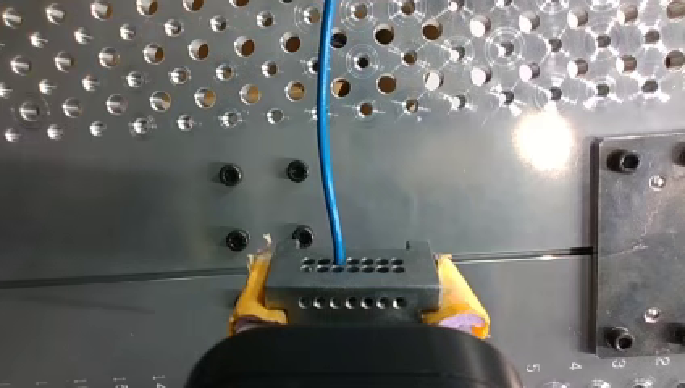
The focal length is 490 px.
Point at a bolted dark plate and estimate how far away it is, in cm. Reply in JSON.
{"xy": [638, 241], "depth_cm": 21.4}
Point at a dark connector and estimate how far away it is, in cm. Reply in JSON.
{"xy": [351, 275], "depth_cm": 11.5}
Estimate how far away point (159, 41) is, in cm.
21.1
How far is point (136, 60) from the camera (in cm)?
21.3
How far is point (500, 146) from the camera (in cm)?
21.4
